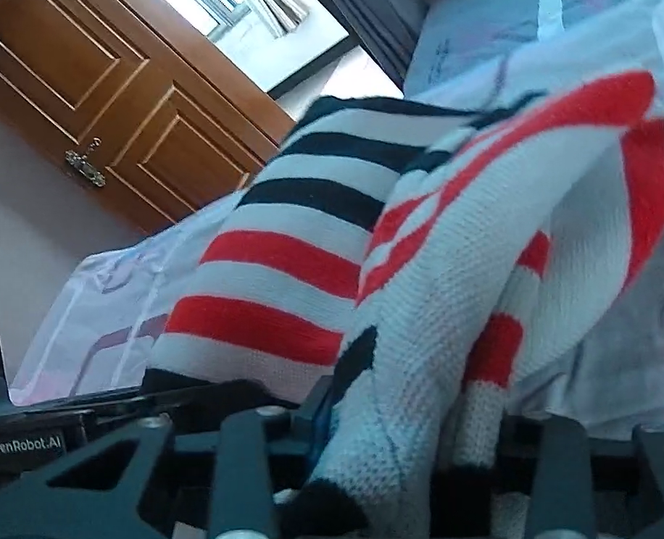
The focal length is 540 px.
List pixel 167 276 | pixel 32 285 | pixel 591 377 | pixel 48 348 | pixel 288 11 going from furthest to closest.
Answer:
pixel 288 11, pixel 32 285, pixel 48 348, pixel 167 276, pixel 591 377

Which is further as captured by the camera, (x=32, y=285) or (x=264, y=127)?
(x=264, y=127)

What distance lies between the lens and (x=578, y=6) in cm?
88.1

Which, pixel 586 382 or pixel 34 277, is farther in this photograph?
pixel 34 277

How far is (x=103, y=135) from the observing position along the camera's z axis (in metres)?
2.00

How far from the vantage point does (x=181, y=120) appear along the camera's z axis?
2253mm

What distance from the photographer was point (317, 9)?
354.1cm

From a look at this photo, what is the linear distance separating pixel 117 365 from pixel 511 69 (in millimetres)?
499

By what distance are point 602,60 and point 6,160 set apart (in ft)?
7.06

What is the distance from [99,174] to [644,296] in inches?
83.42

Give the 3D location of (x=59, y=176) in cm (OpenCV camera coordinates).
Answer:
(-111.7, -36.8, 196.3)

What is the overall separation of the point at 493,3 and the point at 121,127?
5.084 feet

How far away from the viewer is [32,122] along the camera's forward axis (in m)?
1.82

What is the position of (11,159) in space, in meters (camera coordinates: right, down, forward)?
(-1.289, -0.423, 1.834)

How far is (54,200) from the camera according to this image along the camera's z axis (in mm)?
1947

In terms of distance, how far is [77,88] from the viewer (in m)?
1.94

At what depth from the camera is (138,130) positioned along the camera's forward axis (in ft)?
6.90

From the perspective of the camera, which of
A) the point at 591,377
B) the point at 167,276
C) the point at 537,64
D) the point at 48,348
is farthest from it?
the point at 48,348

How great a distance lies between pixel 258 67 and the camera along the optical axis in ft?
12.50

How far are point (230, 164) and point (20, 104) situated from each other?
0.99 meters

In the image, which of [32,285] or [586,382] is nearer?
[586,382]

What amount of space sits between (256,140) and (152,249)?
6.223 ft

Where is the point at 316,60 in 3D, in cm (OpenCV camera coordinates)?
(-14.0, -147.2, 361.1)
